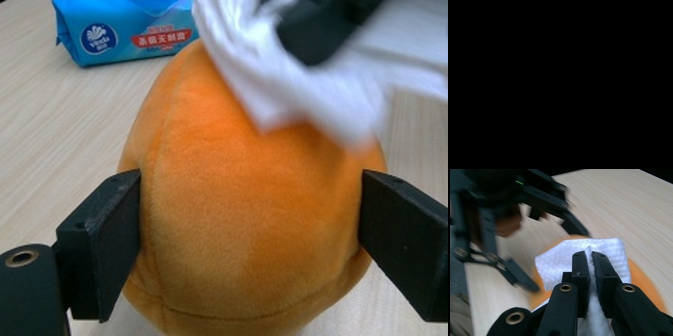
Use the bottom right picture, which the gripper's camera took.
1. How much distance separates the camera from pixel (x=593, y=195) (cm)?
41.3 cm
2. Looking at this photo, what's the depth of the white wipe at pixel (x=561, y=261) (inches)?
4.8 in
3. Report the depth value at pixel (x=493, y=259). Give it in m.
0.127 m
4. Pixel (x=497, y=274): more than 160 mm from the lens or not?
yes
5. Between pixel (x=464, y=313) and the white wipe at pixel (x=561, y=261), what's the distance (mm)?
300 mm
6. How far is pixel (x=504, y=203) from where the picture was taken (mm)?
156 mm
